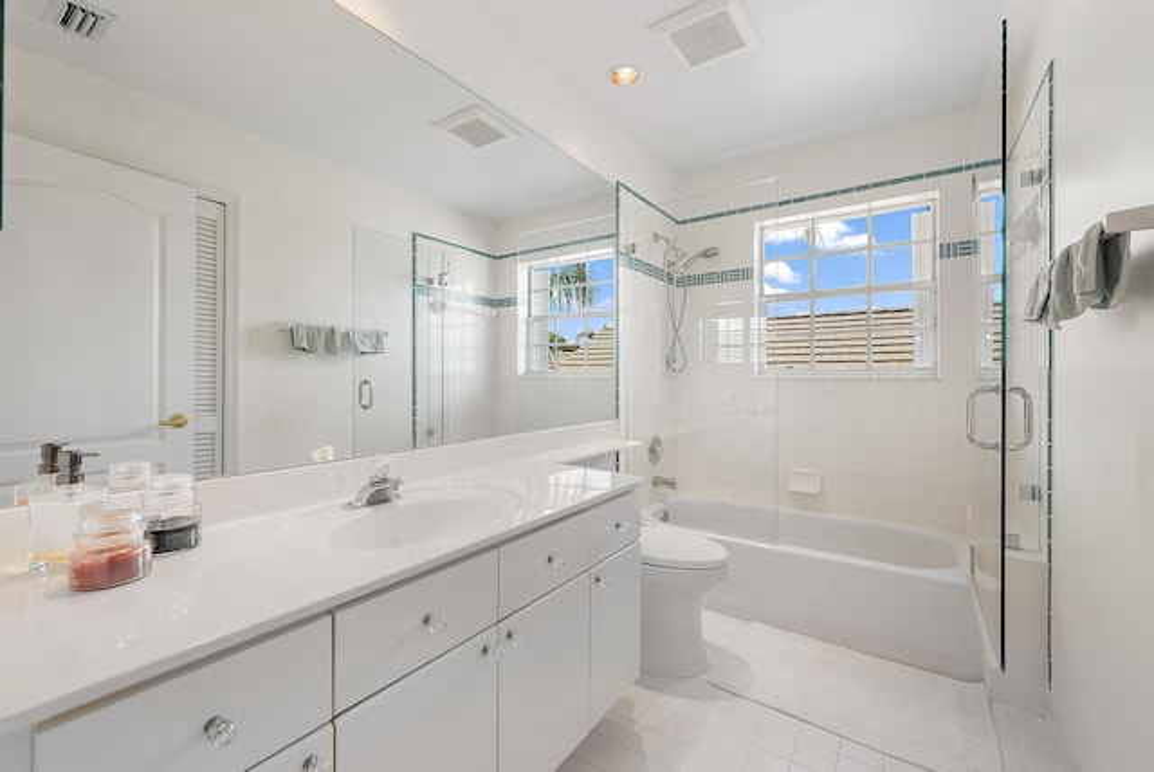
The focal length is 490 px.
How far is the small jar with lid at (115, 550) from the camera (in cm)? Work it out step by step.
Edge pixels: (69, 558), (151, 558)
Physical span ≈ 13.1 cm
Span in the image = 151 - 69 = 82 px
Depth = focal length · physical span / span in the image = 490 · 13.1 / 82 = 78.3 cm
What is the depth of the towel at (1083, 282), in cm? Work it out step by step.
Edge pixels: (1128, 233), (1038, 324)
Physical span ≈ 26.0 cm
Span in the image = √((1128 - 1038)² + (324 - 233)²) = 128 px
Depth = focal length · physical span / span in the image = 490 · 26.0 / 128 = 99.5 cm
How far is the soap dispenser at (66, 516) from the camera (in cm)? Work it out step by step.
Edge pixels: (97, 454), (30, 565)
Physical span ≈ 22.1 cm
Span in the image = √((97 - 30)² + (565 - 454)²) = 130 px
Depth = focal length · physical span / span in the image = 490 · 22.1 / 130 = 83.3 cm
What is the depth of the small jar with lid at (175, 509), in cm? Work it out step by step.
Edge pixels: (171, 473), (171, 553)
Physical span ≈ 15.2 cm
Span in the image = 553 - 473 = 80 px
Depth = focal length · physical span / span in the image = 490 · 15.2 / 80 = 93.1 cm
